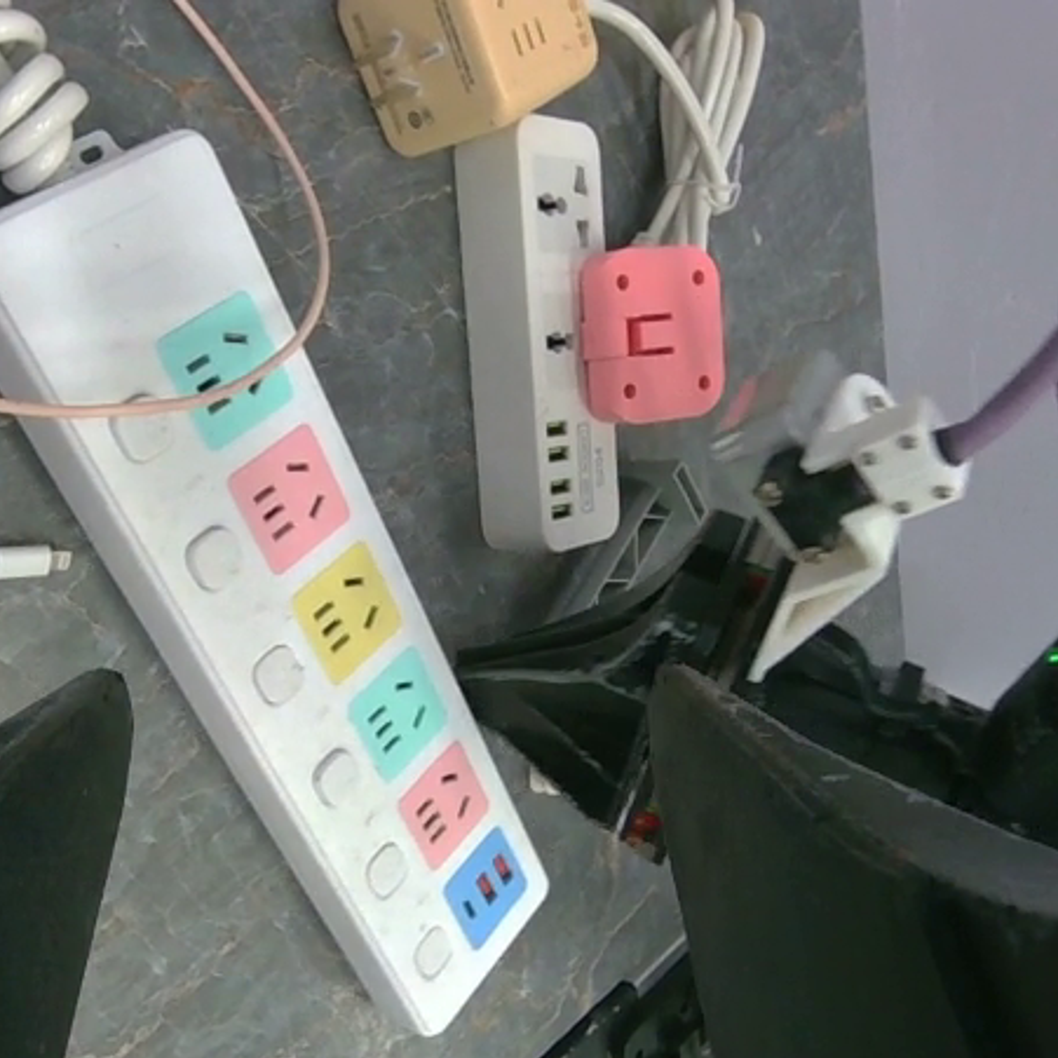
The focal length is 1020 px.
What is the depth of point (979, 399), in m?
0.643
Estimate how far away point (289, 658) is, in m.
0.303
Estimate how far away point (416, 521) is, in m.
0.375
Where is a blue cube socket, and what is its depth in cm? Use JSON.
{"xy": [219, 346], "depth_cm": 27.9}
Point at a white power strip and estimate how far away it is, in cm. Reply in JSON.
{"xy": [109, 294], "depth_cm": 25.6}
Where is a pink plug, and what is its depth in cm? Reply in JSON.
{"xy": [655, 353], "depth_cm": 38.5}
